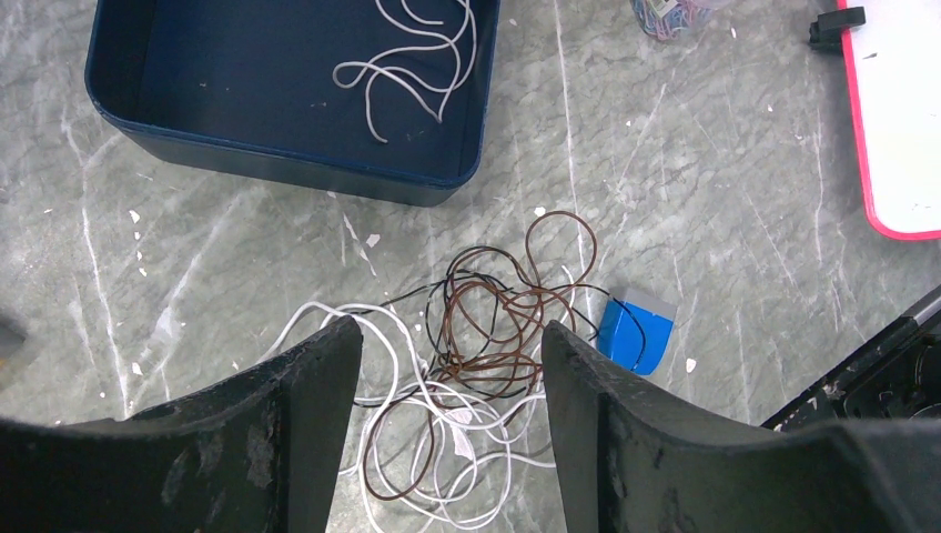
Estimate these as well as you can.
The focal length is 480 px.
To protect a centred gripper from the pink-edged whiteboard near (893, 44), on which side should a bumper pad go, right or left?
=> Right.
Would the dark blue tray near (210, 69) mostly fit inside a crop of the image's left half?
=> Yes.
